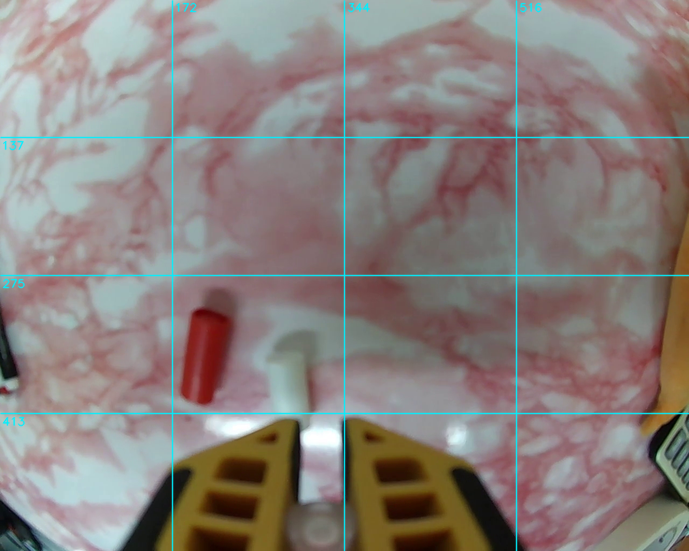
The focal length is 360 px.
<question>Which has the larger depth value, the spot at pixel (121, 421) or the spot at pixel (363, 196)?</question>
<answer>the spot at pixel (121, 421)</answer>
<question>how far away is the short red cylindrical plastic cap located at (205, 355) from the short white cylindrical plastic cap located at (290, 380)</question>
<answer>35 millimetres</answer>
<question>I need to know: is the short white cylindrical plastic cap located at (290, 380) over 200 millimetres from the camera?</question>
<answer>no</answer>
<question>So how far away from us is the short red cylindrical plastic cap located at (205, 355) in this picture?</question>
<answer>132 millimetres</answer>
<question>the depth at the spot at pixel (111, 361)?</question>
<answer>155 millimetres</answer>
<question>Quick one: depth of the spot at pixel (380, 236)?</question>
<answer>134 millimetres</answer>
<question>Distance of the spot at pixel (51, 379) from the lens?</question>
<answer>165 millimetres</answer>
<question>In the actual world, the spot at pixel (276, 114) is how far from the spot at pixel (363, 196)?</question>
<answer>50 millimetres</answer>
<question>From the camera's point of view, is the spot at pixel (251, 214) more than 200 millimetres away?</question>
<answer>no</answer>
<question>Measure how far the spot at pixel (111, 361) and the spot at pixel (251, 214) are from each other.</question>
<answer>109 millimetres</answer>
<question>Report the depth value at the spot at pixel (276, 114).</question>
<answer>139 millimetres</answer>
